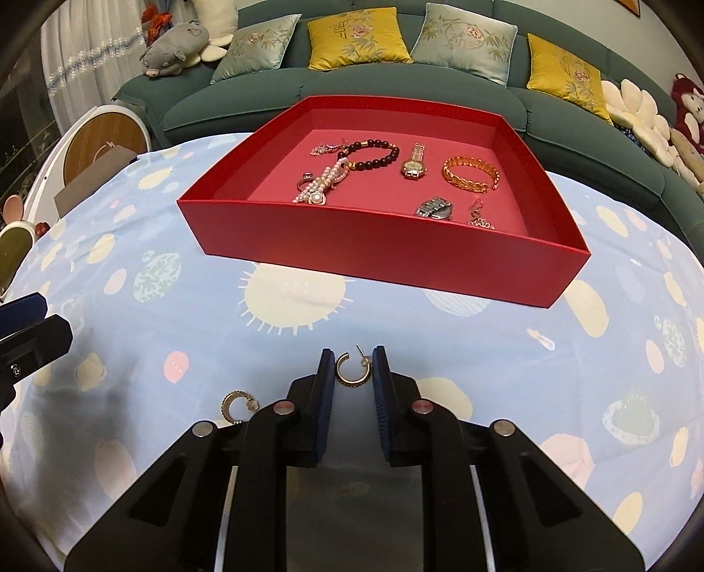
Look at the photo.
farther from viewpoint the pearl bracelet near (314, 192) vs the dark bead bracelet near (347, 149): dark bead bracelet
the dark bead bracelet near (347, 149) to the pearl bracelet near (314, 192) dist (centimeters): 9.2
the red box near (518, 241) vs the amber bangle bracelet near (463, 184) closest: red box
